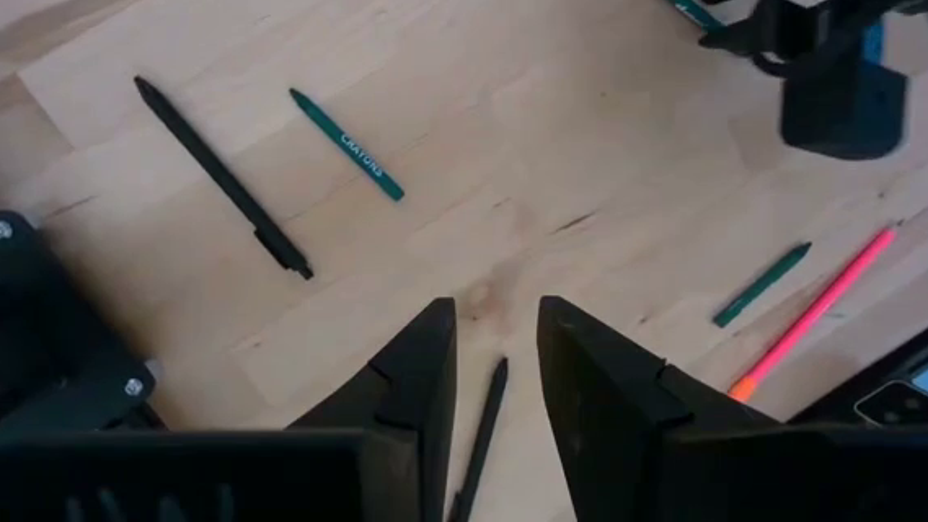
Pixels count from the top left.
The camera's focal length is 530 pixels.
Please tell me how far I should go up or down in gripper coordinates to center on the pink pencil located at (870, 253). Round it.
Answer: 4 inches down
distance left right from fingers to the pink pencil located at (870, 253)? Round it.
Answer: 12 inches to the right
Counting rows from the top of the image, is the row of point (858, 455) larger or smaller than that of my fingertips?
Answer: larger
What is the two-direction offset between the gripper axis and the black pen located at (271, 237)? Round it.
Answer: 5 inches to the left and 2 inches down
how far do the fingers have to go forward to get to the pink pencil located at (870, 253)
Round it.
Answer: 10 inches
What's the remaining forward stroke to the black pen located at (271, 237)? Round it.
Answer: 8 inches
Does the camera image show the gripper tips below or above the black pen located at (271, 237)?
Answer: below
